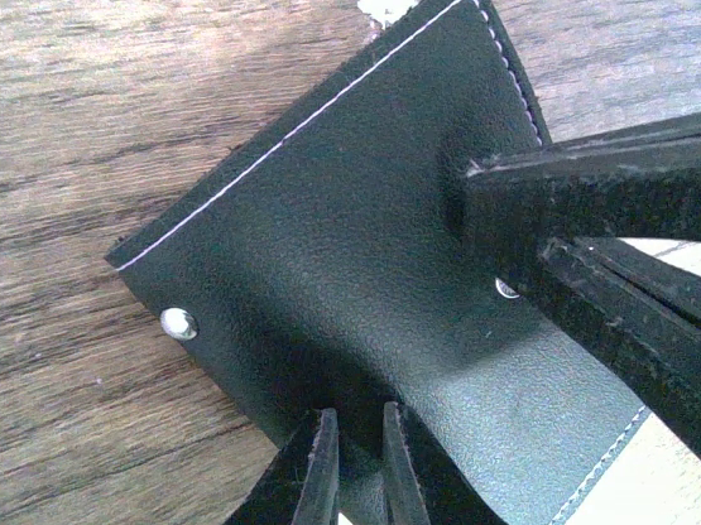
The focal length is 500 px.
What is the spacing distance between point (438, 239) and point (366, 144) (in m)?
0.023

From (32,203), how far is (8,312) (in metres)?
0.018

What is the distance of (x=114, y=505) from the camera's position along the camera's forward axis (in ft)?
0.292

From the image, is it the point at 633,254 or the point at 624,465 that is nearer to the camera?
the point at 633,254

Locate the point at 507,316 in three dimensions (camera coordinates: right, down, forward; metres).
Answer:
(0.032, 0.011, 0.101)

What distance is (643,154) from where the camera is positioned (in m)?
0.063

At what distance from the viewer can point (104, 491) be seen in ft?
0.289

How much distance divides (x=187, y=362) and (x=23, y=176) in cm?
4.2

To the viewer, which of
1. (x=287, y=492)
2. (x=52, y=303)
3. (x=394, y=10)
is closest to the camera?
(x=287, y=492)

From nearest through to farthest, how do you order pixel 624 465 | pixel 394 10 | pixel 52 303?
pixel 52 303, pixel 394 10, pixel 624 465

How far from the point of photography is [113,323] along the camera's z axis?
0.087 metres

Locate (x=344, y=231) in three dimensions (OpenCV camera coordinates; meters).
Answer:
(-0.001, -0.005, 0.086)

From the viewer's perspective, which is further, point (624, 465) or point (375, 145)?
point (624, 465)

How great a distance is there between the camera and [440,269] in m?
0.094

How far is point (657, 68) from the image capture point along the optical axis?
138 mm

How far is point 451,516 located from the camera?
0.056 meters

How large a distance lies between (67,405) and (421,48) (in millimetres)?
86

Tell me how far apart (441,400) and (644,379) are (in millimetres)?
38

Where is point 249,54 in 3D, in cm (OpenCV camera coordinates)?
(-1.9, -3.9, 9.3)

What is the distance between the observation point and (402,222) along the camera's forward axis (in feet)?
0.295

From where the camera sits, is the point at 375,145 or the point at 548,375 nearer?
the point at 375,145

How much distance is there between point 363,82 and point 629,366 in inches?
2.40

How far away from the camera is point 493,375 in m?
0.102
